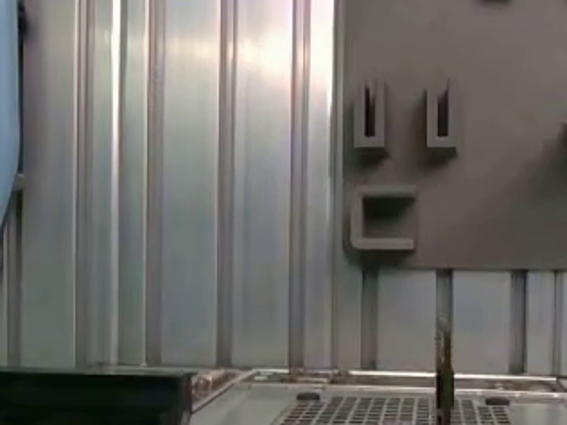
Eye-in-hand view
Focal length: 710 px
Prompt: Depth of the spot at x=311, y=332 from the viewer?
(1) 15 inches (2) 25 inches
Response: 1

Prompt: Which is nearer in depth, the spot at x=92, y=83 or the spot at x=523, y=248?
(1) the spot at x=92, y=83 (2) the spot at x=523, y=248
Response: 2

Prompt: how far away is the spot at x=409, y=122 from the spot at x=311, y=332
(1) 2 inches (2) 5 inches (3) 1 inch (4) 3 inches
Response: 2

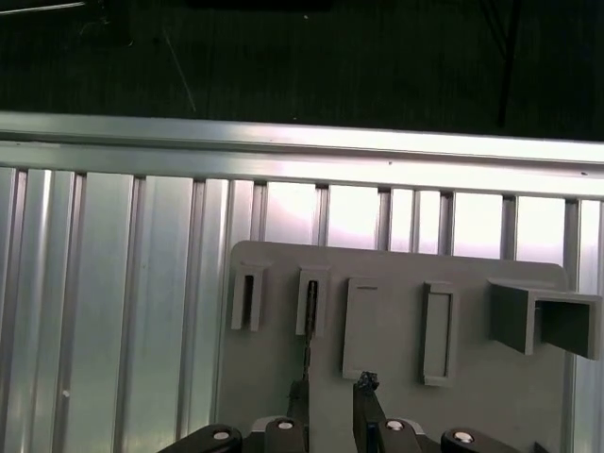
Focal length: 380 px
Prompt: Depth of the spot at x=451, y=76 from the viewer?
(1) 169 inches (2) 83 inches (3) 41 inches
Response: 3

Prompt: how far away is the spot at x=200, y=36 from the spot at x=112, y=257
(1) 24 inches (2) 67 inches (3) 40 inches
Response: 3

